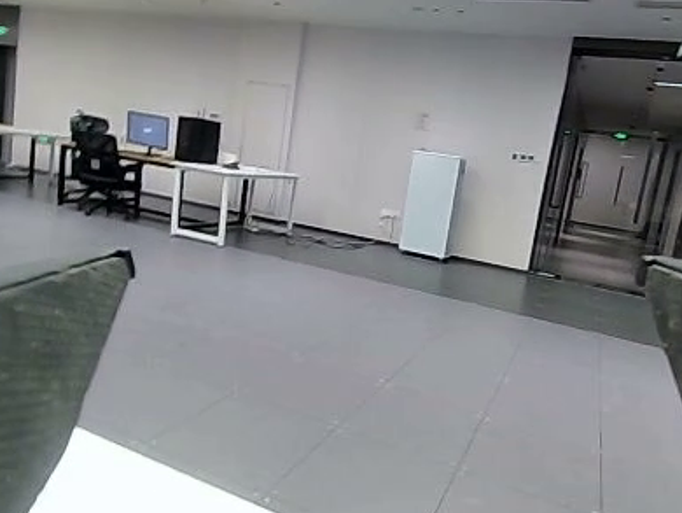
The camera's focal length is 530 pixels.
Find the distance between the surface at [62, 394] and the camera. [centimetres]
8.1 cm
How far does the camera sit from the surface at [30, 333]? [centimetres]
7.3 cm
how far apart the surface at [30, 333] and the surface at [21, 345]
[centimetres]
0.2 cm
